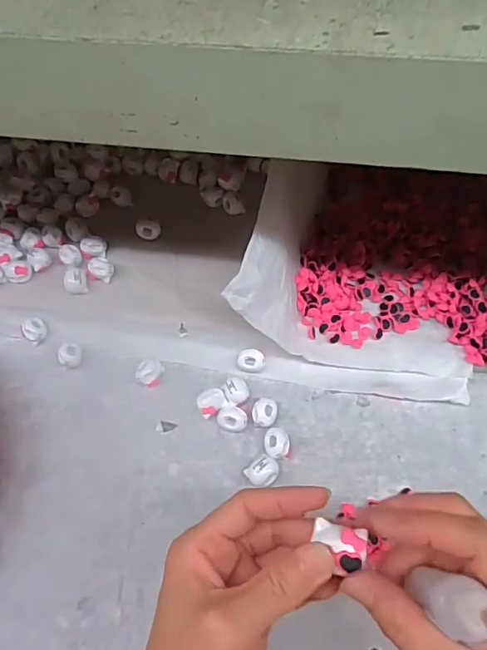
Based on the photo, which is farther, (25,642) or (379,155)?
(25,642)

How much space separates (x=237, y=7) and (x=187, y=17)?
0.024 m

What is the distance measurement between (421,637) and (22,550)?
31.0 centimetres

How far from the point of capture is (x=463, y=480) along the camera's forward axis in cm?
38.9

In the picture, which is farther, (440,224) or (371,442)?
(440,224)

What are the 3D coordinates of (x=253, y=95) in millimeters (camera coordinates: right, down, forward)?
(5, -112, 234)

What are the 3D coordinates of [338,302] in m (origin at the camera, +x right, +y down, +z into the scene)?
(0.090, -0.021, 0.451)

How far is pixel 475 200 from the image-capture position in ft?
1.571

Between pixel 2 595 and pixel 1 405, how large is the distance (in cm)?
15.9

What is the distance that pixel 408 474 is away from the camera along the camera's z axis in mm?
396

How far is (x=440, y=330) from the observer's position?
440mm

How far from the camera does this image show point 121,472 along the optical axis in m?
0.407

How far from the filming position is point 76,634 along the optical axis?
35.1 cm

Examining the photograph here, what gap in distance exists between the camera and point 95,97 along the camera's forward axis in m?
0.250

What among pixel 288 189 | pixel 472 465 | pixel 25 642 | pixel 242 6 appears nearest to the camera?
pixel 242 6

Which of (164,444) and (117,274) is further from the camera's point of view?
(117,274)

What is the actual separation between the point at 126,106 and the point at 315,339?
26.4 cm

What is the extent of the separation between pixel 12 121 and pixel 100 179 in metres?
0.273

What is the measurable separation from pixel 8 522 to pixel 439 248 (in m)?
0.457

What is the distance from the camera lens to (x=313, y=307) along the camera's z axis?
451mm

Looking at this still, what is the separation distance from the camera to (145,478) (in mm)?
404

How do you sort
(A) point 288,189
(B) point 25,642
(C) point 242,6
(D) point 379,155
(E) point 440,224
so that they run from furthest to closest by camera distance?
(E) point 440,224 > (A) point 288,189 > (B) point 25,642 > (D) point 379,155 > (C) point 242,6

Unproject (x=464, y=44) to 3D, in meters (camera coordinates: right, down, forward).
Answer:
(0.095, -0.121, 0.207)
